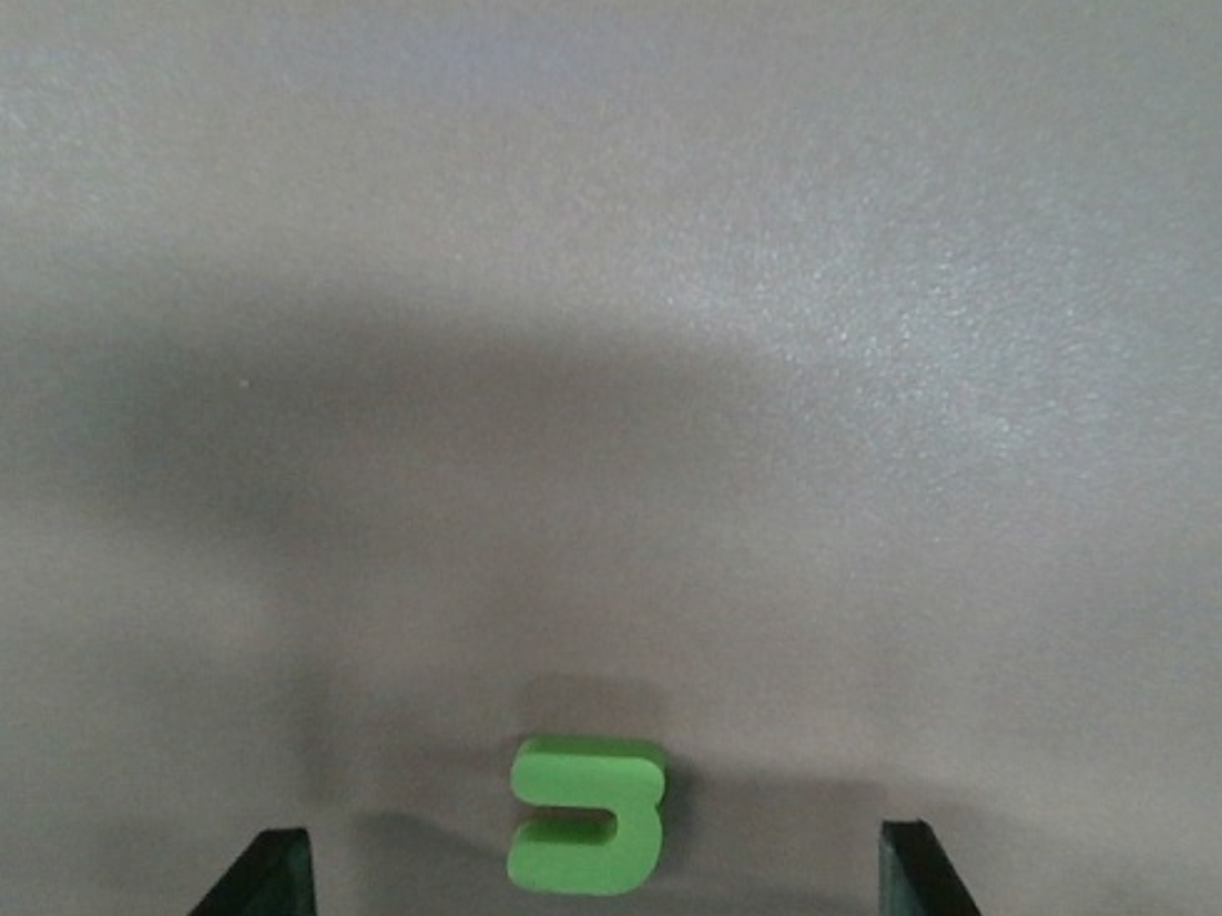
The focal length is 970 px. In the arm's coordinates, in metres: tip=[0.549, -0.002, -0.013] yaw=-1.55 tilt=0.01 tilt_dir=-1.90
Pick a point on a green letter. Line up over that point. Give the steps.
Green letter: at (635, 832)
Going straight down, the gripper lands at: (598, 842)
Offset right in the image ≈ 0.006 m
Offset up in the image ≈ 0.007 m
Image right, in the arm's axes = (cos(yaw), sin(yaw)) = (cos(-1.55), sin(-1.55)) = (0.021, -1.000)
Image up, in the arm's axes = (-sin(yaw), cos(yaw)) = (1.000, 0.021)
Move = offset right × image right + offset up × image up = 0.006 × (0.021, -1.000) + 0.007 × (1.000, 0.021) = (0.007, -0.006) m
New position = tip + move = (0.549, -0.002) + (0.007, -0.006) = (0.556, -0.008) m
Distance to move = √(0.007² + (-0.006)²) = 0.009 m
Lined up to begin with (within 0.02 m)? 0.009 < 0.02, so yes
